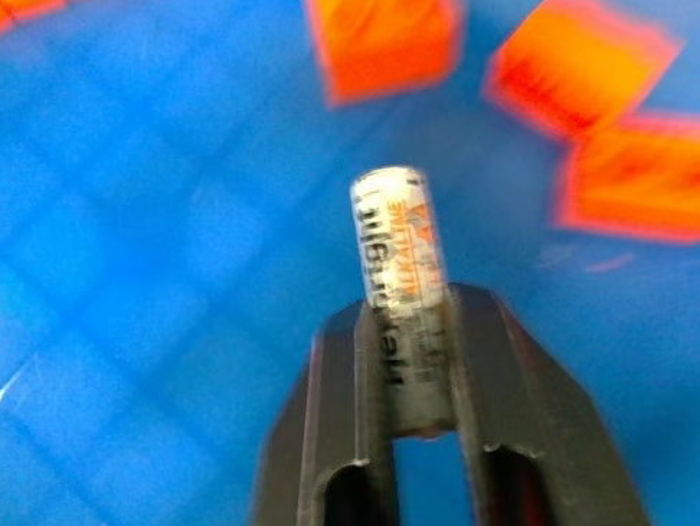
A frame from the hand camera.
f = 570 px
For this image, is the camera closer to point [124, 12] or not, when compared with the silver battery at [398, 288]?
no
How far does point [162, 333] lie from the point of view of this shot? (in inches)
5.9 inches
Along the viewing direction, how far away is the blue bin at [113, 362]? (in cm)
14.8 centimeters
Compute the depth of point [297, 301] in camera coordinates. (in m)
0.150 meters
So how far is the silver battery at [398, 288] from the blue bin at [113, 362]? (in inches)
3.5 inches
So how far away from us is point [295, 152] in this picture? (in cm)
16.2 centimeters
